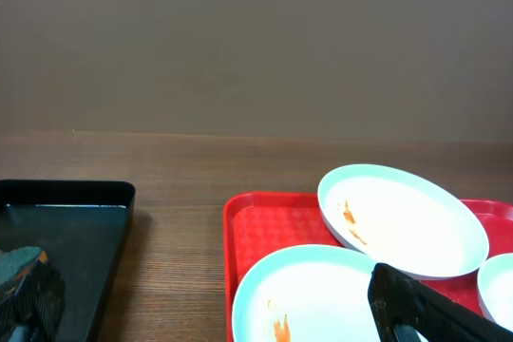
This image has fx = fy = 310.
If you want to line up with the large red rectangular plastic tray near (274, 221), is it a left or a right move? Answer in JSON. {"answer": "right"}
What is the remaining forward travel for the fingers to reach the black tray near (66, 217), in centimetres? Answer in JSON. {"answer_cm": 23.9}
Compute the distance from the fingertips to the pale mint-white round plate near (396, 218). Answer in centimetres. Answer in JSON. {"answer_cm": 37.6}
how much further forward from the gripper tips to the large red rectangular plastic tray near (274, 221)
Answer in centimetres. Answer in JSON. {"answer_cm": 24.9}
